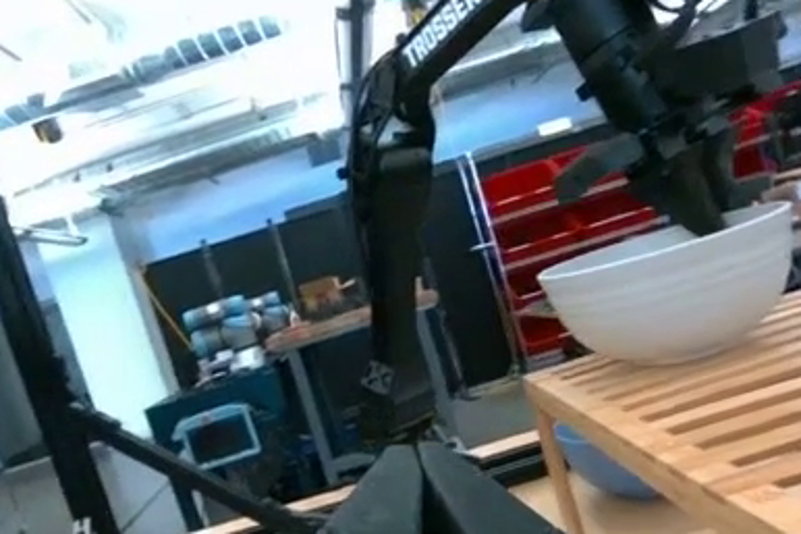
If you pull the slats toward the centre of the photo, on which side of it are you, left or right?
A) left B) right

A

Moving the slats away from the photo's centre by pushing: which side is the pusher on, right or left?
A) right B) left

B

